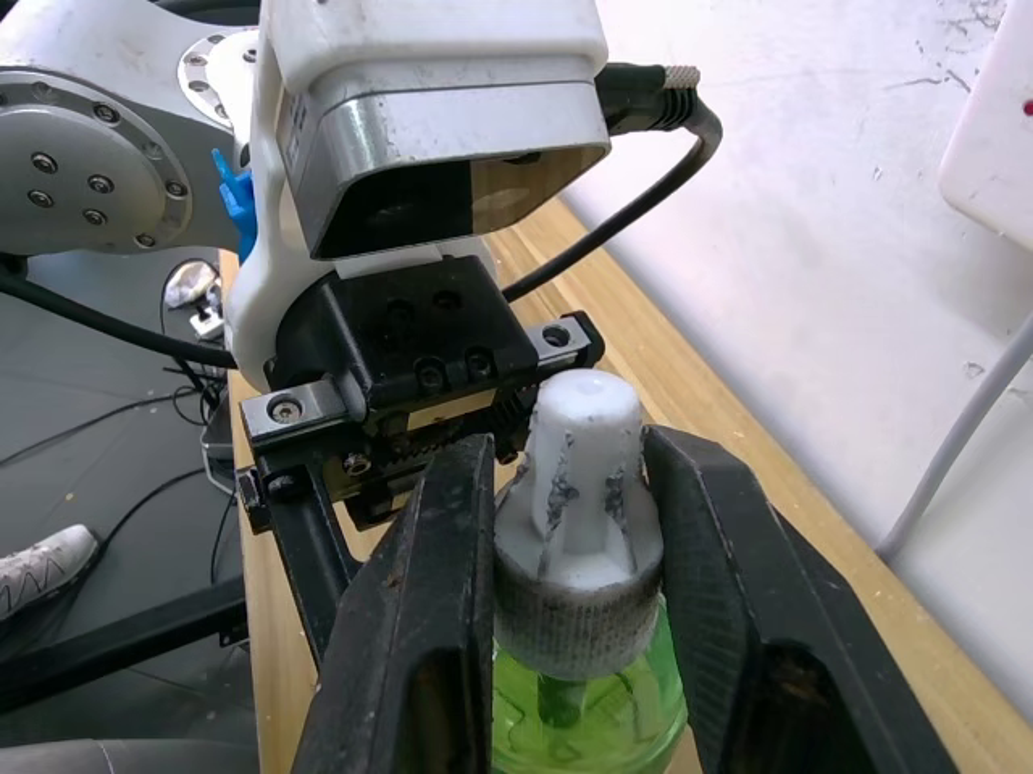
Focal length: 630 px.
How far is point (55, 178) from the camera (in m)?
0.160
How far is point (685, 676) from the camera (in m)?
0.079
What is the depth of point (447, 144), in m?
0.077
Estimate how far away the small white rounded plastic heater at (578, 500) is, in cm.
9.0
